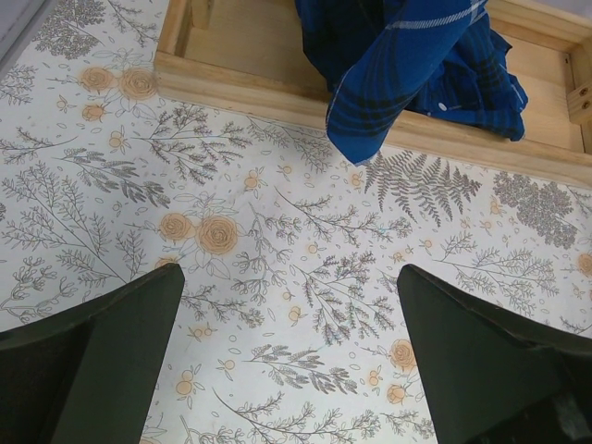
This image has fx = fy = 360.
Give me the range from the camera to pixel (103, 28). (in centimeters) Tell me briefly. -> Around 38.2 cm.
depth from camera for pixel (59, 32)
(in centimeters) Tell me briefly. -> Around 36.9 cm.
ok so pixel (361, 271) and pixel (129, 421), which one is further away from the camera in this shot
Tell me briefly. -> Pixel (361, 271) lies farther out.
